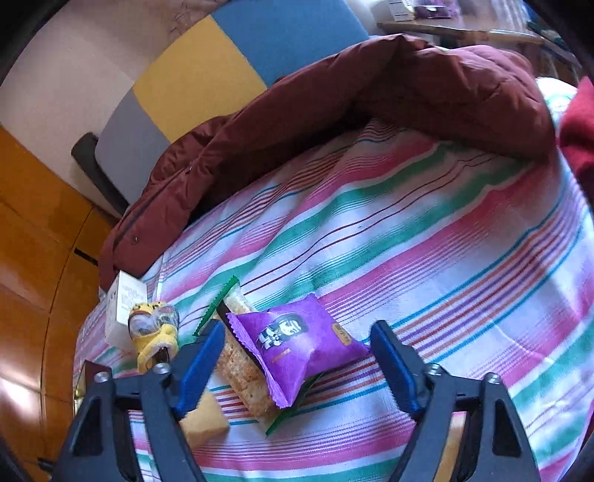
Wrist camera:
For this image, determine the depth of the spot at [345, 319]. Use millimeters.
Approx. 135 mm.
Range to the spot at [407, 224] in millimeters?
Approx. 141 mm.
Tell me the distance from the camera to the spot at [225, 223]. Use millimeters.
Approx. 243 mm.
